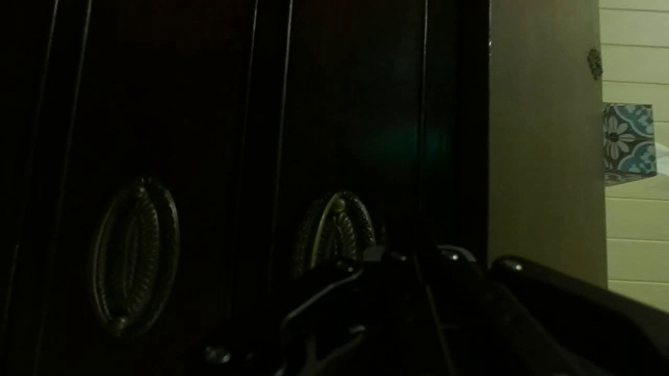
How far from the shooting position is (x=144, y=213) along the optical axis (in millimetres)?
258

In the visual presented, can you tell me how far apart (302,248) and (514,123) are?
0.178m

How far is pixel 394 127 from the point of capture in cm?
26.0

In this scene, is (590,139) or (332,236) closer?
(332,236)

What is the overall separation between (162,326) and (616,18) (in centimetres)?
105.2

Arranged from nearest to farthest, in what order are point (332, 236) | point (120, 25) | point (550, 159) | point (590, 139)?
point (332, 236) → point (120, 25) → point (550, 159) → point (590, 139)

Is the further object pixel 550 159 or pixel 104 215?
pixel 550 159

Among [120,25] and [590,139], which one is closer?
[120,25]

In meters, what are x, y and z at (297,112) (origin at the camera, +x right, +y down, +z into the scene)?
(-0.028, -0.053, 0.263)

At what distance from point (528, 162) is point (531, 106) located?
0.047 metres

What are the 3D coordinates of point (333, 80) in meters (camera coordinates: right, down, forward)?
(-0.003, -0.076, 0.266)

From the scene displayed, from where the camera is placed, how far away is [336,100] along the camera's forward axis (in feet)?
0.865

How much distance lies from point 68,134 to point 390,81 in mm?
227

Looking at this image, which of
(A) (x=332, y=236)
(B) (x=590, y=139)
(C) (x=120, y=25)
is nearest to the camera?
(A) (x=332, y=236)

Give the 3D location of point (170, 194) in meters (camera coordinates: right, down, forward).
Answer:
(-0.114, 0.003, 0.261)

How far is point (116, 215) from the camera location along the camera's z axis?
0.257 meters

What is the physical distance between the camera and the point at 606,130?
0.564m

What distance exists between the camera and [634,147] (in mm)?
558

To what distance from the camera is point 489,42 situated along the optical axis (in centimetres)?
25.7

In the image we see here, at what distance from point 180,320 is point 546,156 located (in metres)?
0.315

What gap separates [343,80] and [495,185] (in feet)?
0.408

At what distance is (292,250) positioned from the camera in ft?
0.814

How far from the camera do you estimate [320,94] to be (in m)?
0.264
